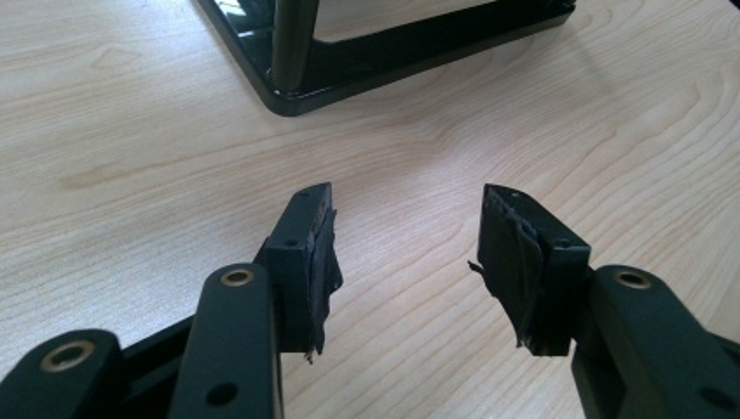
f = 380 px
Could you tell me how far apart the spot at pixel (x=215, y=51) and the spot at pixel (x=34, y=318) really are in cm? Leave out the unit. 14.2
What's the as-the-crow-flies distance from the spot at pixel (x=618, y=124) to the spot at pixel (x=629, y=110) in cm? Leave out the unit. 2.3
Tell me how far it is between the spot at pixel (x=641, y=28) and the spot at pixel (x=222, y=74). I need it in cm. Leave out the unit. 36.8
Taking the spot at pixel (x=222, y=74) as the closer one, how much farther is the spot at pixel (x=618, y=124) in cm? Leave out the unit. 7.8
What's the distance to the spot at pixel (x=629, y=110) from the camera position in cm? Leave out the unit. 28.1
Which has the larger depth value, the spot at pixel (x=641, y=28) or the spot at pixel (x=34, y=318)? spot at pixel (x=641, y=28)
